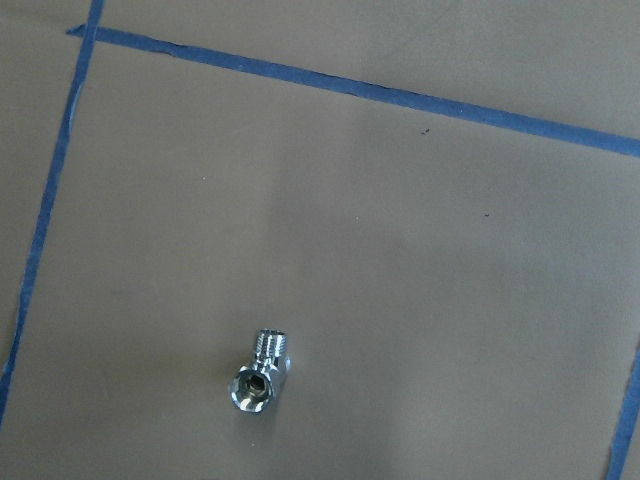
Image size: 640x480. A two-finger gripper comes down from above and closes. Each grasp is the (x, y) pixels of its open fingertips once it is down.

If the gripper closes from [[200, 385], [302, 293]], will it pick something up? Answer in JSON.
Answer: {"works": false, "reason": "slips"}

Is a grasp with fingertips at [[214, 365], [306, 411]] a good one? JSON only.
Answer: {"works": true}

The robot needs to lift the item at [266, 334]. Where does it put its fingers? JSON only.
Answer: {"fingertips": [[231, 351], [305, 373]]}

